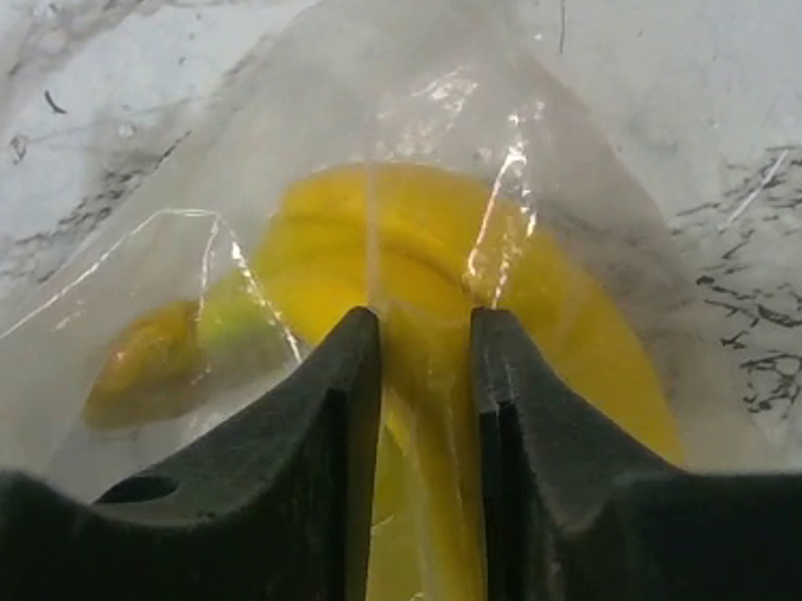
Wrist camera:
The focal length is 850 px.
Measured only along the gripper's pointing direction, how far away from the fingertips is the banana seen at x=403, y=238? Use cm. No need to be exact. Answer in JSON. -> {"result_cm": 3}
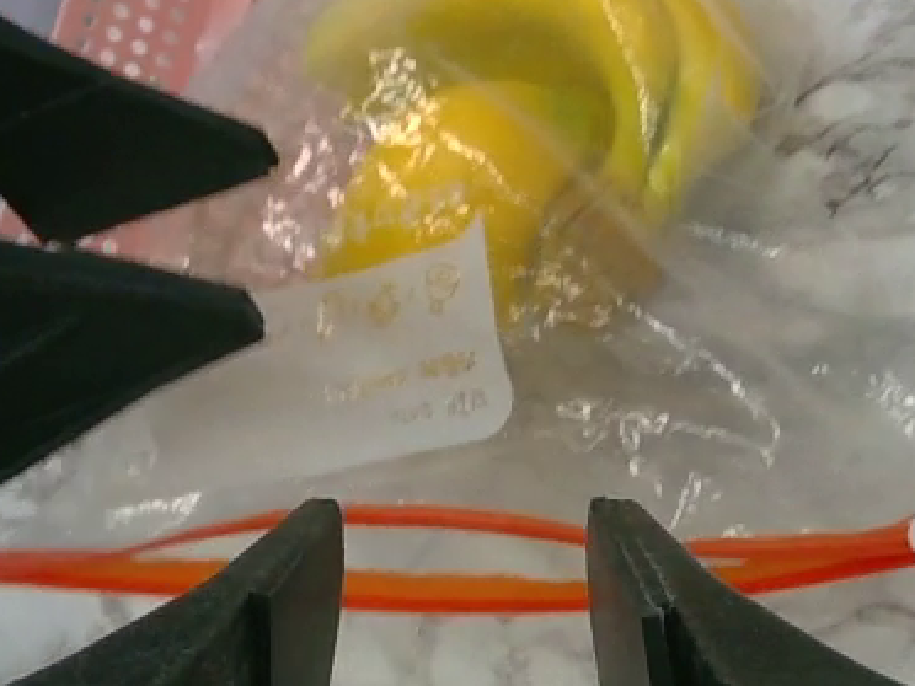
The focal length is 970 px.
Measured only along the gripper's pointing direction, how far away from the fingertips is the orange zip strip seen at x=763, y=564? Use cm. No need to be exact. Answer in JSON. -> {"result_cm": 3}
